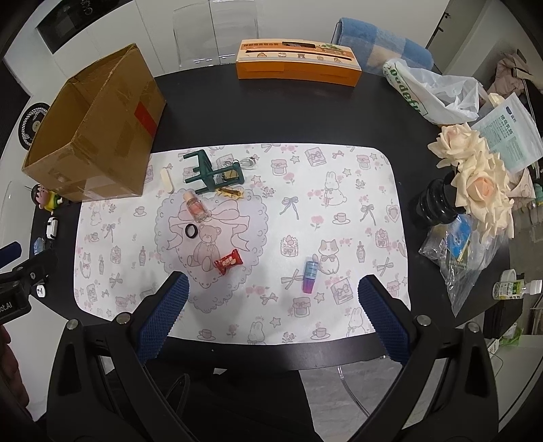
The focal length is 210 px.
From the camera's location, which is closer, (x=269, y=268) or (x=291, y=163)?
(x=269, y=268)

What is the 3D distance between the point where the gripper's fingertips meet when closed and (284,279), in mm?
243

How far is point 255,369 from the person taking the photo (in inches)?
12.28

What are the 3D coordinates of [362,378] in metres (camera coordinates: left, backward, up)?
(-0.536, -0.877, -0.964)

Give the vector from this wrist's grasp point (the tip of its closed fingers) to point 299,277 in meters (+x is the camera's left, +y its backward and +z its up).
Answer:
(-0.047, -0.231, -0.074)

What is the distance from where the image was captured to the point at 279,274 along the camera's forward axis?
1.185ft

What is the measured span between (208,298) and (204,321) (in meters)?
0.05

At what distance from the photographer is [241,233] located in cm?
38.0

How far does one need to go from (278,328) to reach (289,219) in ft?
0.67

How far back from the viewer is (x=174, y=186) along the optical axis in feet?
1.32

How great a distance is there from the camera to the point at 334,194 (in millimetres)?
402

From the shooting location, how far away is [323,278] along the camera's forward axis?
360mm

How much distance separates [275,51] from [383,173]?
42.6cm

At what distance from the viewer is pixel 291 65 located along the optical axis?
1.449ft

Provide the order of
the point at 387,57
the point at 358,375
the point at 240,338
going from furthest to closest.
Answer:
the point at 358,375 > the point at 387,57 > the point at 240,338

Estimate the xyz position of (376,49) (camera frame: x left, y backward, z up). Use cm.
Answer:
(-39.2, -53.1, 62.8)

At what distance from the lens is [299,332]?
0.33 m

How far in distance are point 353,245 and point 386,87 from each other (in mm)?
533

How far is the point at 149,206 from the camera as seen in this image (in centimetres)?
39.1

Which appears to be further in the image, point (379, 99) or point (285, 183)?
point (379, 99)

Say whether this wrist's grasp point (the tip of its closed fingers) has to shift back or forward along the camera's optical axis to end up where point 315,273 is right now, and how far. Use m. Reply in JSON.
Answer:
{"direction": "forward", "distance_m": 0.216}

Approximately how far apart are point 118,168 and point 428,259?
0.67 m

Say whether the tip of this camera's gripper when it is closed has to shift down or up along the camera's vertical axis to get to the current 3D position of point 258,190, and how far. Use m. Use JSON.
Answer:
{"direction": "up", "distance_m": 0.085}

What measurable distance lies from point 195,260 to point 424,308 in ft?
1.62

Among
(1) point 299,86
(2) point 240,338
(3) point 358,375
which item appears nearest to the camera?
(2) point 240,338

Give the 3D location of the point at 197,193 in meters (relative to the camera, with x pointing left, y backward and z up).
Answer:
(0.148, -0.391, 0.044)

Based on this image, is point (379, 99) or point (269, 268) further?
point (379, 99)
